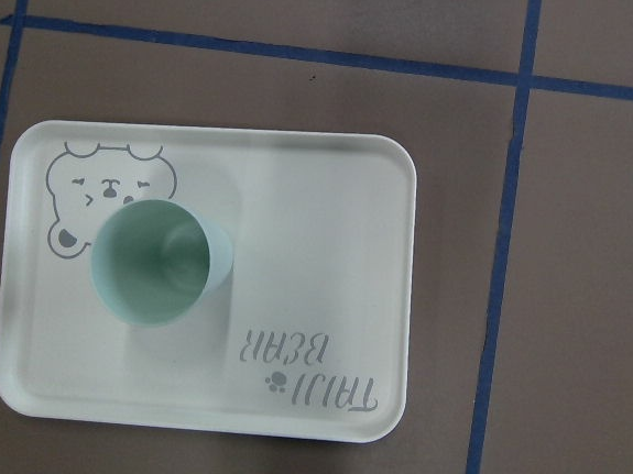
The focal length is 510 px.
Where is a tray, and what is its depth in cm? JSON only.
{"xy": [295, 352], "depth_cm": 38.2}
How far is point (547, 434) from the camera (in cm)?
37.2
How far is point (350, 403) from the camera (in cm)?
37.8
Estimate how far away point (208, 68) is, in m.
0.40
